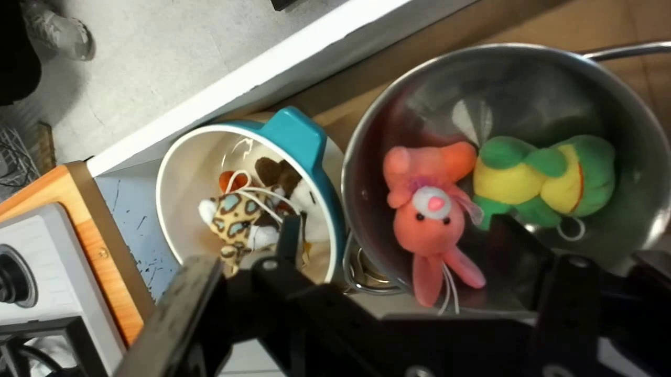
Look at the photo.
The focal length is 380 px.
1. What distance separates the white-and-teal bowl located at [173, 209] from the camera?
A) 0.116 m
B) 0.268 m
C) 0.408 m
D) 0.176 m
B
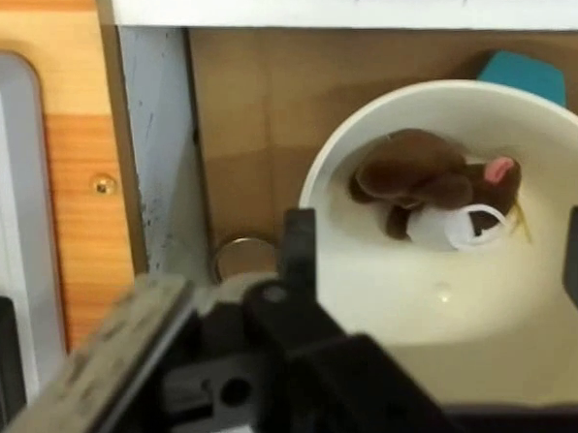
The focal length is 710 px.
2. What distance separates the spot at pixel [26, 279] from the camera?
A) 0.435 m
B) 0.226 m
B
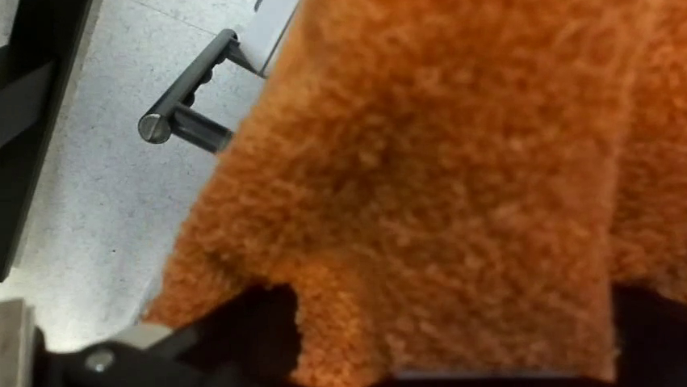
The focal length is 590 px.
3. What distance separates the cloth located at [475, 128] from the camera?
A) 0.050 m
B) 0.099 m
B
